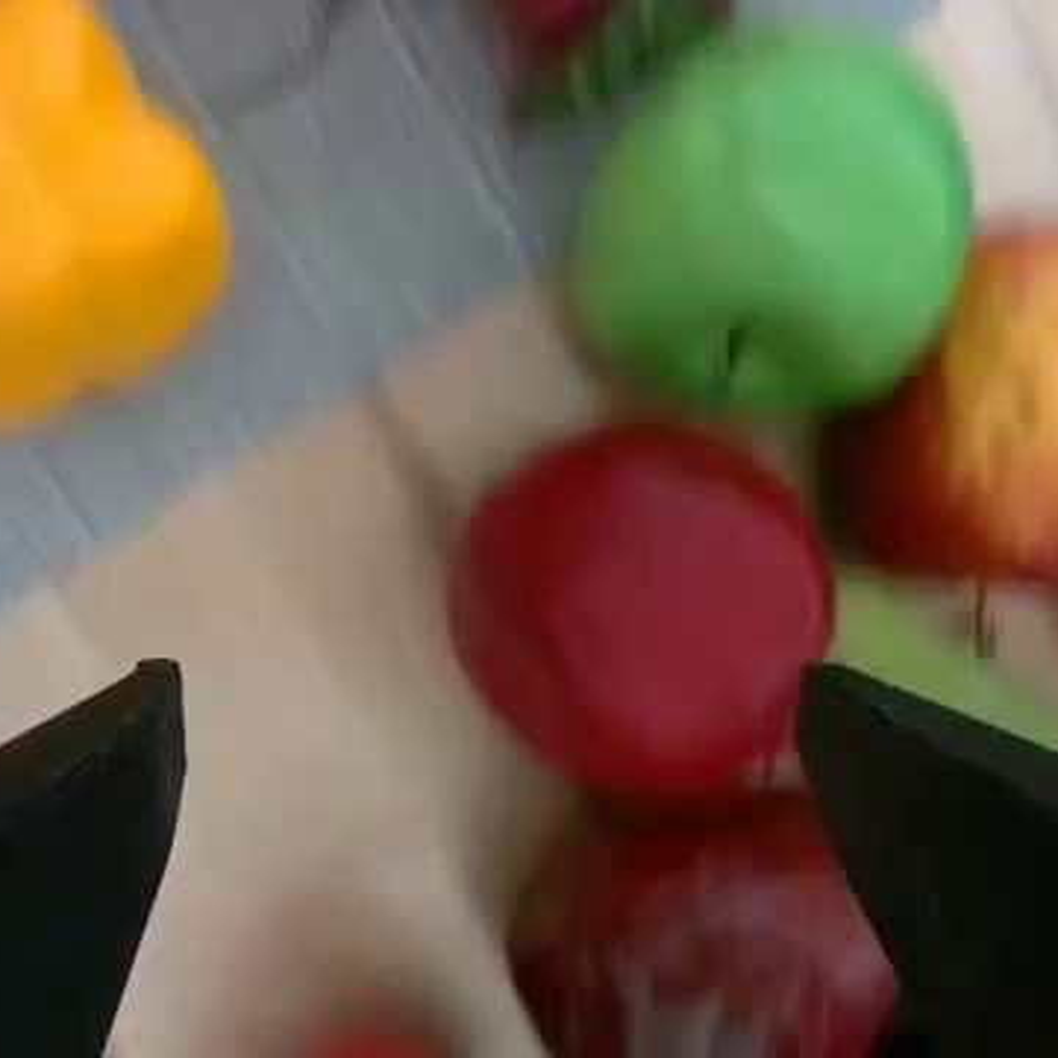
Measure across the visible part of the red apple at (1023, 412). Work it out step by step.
Physical size ≈ 7.5 cm
Opposite edges: (996, 236), (1049, 579)
Size in the image = sqrt((1049 - 996)^2 + (579 - 236)^2) = 347 px
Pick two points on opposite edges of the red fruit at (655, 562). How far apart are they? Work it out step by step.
Physical size ≈ 7.4 cm
Opposite edges: (584, 783), (696, 437)
Size in the image = sqrt((696 - 584)^2 + (783 - 437)^2) = 364 px
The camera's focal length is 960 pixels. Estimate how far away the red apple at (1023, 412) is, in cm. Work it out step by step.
Depth = focal length * physical size / size in the image = 960 * 7.5 / 347 = 20.7 cm
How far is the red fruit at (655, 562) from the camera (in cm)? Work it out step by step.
Depth = focal length * physical size / size in the image = 960 * 7.4 / 364 = 19.5 cm
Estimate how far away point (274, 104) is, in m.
0.225
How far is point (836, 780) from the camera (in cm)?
9.9
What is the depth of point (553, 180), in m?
0.238
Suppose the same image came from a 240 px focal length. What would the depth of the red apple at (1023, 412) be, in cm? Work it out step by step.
Depth = focal length * physical size / size in the image = 240 * 7.5 / 347 = 5.2 cm
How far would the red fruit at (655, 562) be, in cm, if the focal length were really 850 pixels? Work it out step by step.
Depth = focal length * physical size / size in the image = 850 * 7.4 / 364 = 17.3 cm
